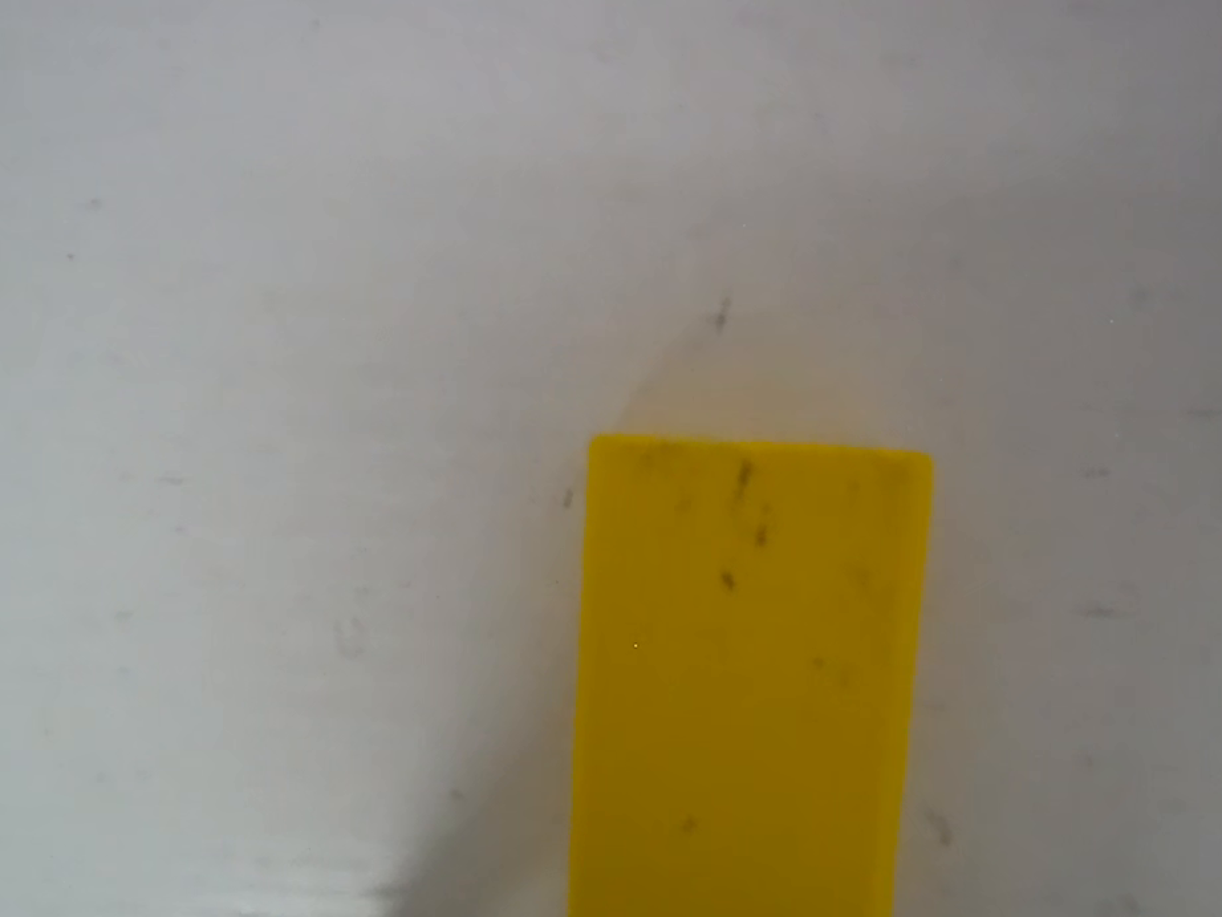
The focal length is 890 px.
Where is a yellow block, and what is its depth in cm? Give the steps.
Location: (756, 550)
Opposite edges: (570, 899), (889, 916)
Apparent span = √((889 − 570)² + (916 − 899)²) = 319 px
Real span ≈ 3.0 cm
Depth = focal length × real span ÷ apparent span = 890 × 3.0 ÷ 319 = 8.4 cm
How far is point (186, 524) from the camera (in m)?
0.10
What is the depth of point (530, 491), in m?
0.09
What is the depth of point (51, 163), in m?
0.09
